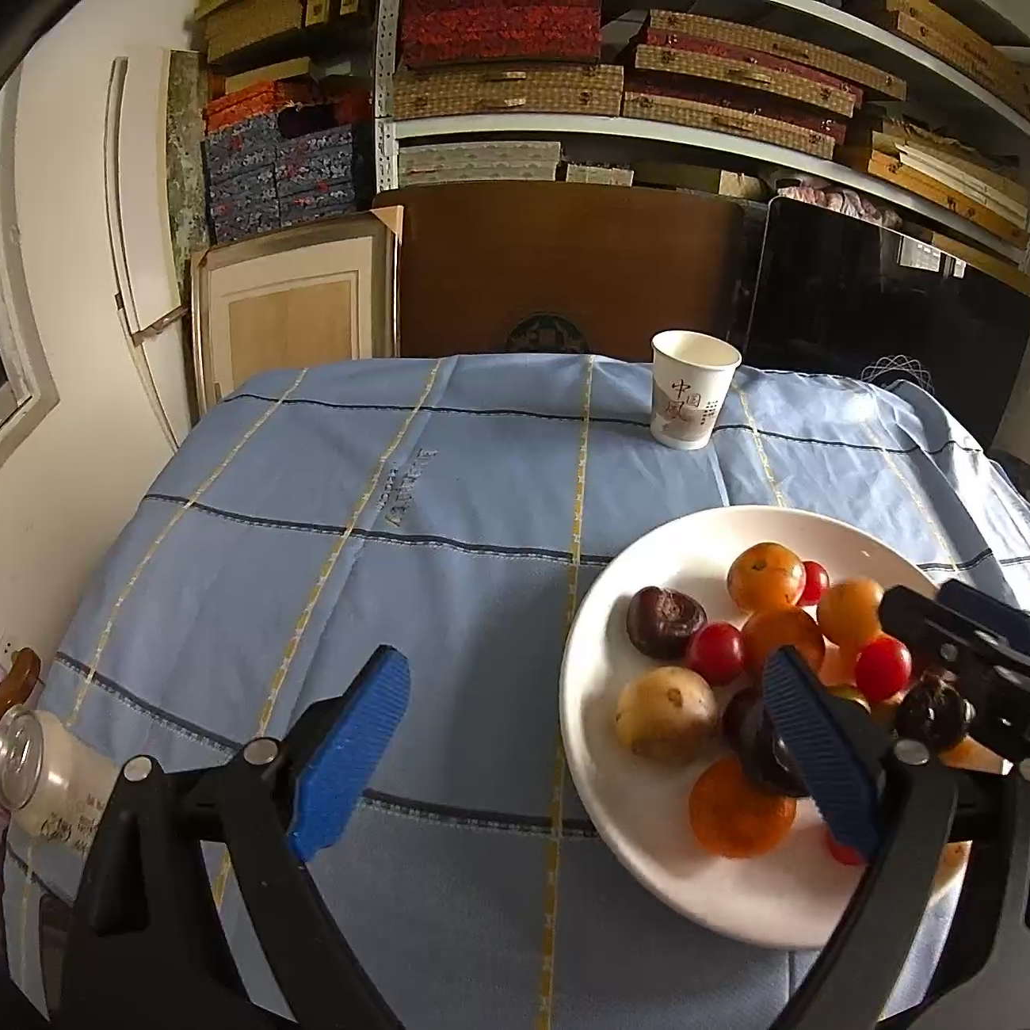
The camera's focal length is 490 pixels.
If a radar at the camera scanned the scene, which of the paper cup or the dark fruit at pixel (665, 623) would give the shorter echo delay? Answer in JSON.
=> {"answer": "the dark fruit"}
Where should a robot be, right or left of the paper cup, to pull it away from the side edge of the picture it's nearest? Answer in JSON.
=> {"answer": "left"}
Applying a synthetic depth-of-field filter focused right near the lens, which would lose less detail, the paper cup or the dark fruit at pixel (665, 623)? Answer in JSON.
=> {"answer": "the dark fruit"}
